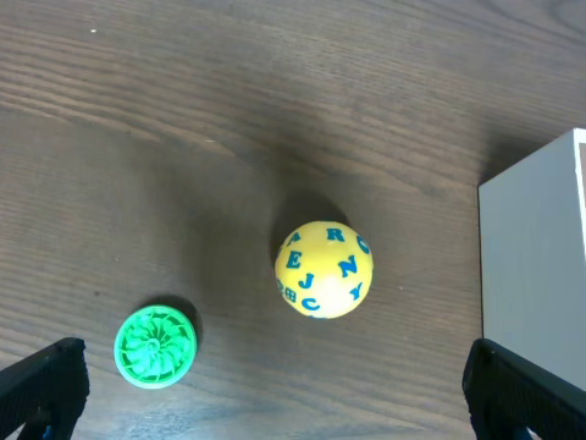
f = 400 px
Width across the yellow ball, please. Measure in cm. Number only. Answer: 6.2
open gripper how much for the green disc? Measure in cm. Number only. Answer: 5.2
